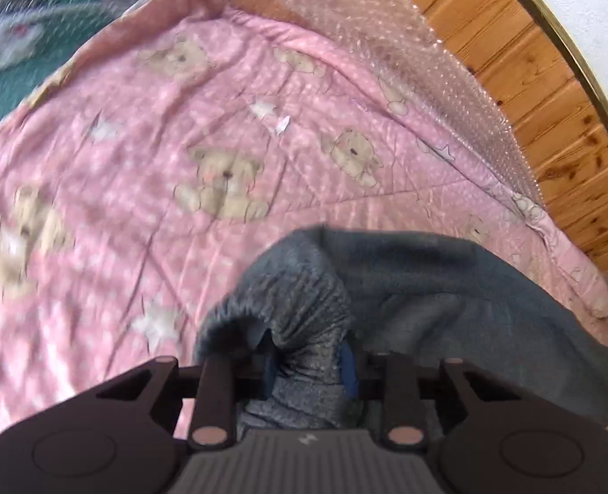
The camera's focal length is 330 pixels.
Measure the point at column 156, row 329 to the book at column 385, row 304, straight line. I can't see the book here.
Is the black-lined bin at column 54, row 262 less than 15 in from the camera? There isn't a black-lined bin in this view.
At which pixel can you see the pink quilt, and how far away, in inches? column 138, row 209, 6.8 in
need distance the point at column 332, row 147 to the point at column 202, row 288 7.1 in
